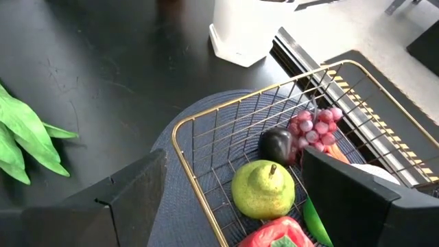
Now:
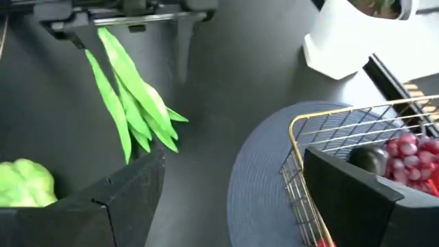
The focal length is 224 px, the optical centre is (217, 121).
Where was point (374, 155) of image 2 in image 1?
[278, 138]
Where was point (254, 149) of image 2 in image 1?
hidden
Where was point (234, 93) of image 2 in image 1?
[137, 95]
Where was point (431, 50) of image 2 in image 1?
[338, 34]
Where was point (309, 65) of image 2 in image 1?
[217, 55]
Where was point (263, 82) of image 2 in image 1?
[170, 79]
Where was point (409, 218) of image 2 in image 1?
on the gripper
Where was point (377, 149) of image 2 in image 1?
[281, 132]
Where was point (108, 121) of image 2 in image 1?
out of view
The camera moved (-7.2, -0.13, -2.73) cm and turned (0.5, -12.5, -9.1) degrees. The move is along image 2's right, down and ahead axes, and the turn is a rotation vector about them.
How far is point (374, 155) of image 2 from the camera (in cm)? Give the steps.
Match in image 1: (278, 138)
Lens distortion: small
With the camera's turn undone = (278, 138) rotated by (-0.5, 12.5, 9.1) degrees = (331, 156)
Parallax in x = 331 - 374 = -43 px
Pixels from centre = 331 - 217 = 114 px
Depth = (focal length · move right - pixels from centre · move ahead) / parallax = (224 · (-7.2) - 114 · (-2.73)) / (-43) = (-1612.8 - (-311.22)) / (-43) = -1301.58 / (-43) = 30.3 cm
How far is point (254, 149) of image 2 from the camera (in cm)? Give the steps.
Match in image 1: hidden, so can't triangulate
Estimated depth ≈ 35.9 cm
